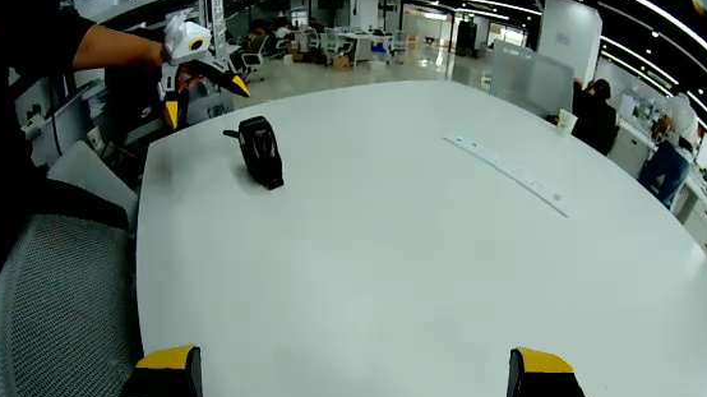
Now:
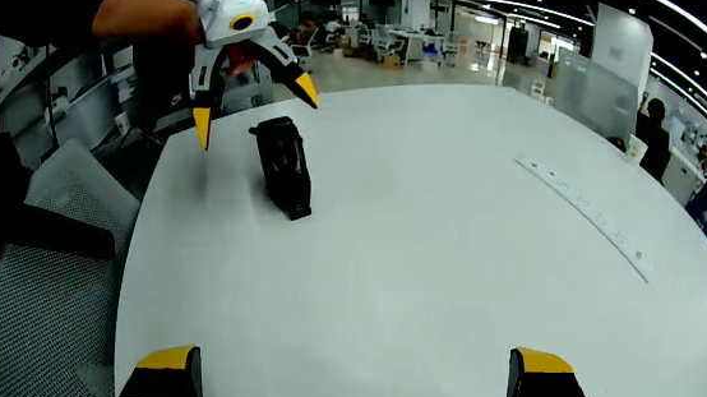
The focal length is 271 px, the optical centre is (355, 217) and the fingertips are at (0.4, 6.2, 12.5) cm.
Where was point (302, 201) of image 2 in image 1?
[277, 174]
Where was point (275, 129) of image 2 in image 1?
[252, 124]
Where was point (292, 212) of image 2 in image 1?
[270, 183]
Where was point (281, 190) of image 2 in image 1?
[260, 170]
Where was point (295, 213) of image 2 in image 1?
[272, 184]
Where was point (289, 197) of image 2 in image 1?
[266, 173]
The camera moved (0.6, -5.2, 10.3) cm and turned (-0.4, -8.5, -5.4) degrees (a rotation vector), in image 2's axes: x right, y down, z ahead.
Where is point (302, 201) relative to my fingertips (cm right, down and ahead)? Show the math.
Same point in image 1: (277, 174)
Lens distortion: small
With the camera's turn undone = (277, 174) rotated by (0.4, 8.5, 5.4) degrees = (323, 168)
Disparity in y = 168 - 201 = -33 px
Pixels from centre = 168 - 217 = -49 px
Depth = (focal length * move down - pixels from centre * move ahead) / disparity = (271 * (-5.2) - (-49) * 10.3) / (-33) = (-1409.2 - (-504.7)) / (-33) = -904.5 / (-33) = 27.4 cm
Right of the camera = (x - centre x) * depth / focal length = (302 - 355) * 27.4 / 271 = -5.4 cm
Down from the camera = (y - centre y) * depth / focal length = (201 - 217) * 27.4 / 271 = -1.6 cm
Offset = (right, down, depth) - fingertips = (-5.4, -1.6, 27.4) - (0.4, 6.2, 12.5) = (-5.8, -7.8, 14.9) cm
Between the fingers? no
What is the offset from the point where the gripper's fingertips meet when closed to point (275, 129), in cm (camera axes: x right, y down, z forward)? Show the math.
Same point in image 1: (252, 124)
Lens distortion: too large to triangulate
Estimated depth ≈ 27.1 cm
Right of the camera ≈ -8.7 cm
Down from the camera ≈ -9.5 cm
Offset = (right, down, depth) - fingertips = (-8.7, -9.5, 27.1) - (0.4, 6.2, 12.5) = (-9.1, -15.7, 14.6) cm
Between the fingers? no
